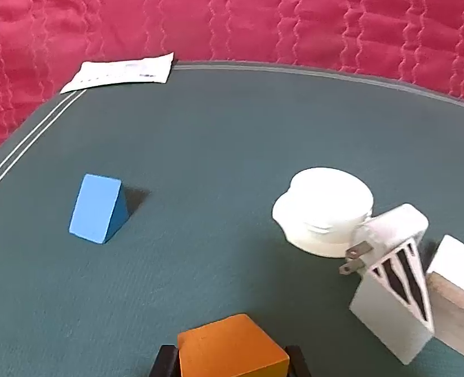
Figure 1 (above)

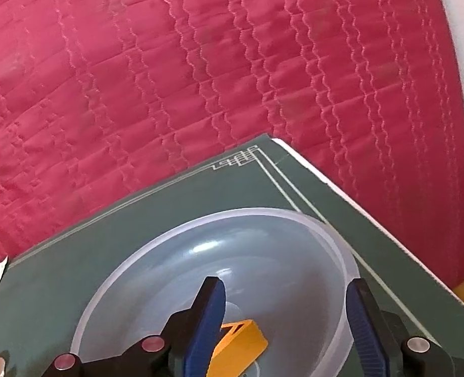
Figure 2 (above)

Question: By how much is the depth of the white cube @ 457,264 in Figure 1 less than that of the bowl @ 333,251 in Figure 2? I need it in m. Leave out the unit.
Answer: 0.040

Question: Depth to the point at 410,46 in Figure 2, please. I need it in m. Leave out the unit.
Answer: 0.520

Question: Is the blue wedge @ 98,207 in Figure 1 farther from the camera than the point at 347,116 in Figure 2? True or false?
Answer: false

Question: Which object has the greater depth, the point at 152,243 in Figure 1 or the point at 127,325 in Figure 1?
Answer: point at 152,243 in Figure 1

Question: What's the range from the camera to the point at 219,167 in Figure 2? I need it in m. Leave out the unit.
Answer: 0.511

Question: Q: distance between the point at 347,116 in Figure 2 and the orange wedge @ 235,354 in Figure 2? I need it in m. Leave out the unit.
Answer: 0.514

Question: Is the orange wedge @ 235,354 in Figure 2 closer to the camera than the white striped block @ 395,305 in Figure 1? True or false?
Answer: false

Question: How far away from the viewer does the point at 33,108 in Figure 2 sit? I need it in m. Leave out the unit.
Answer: 0.496

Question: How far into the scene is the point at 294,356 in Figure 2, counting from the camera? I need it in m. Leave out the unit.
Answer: 0.166

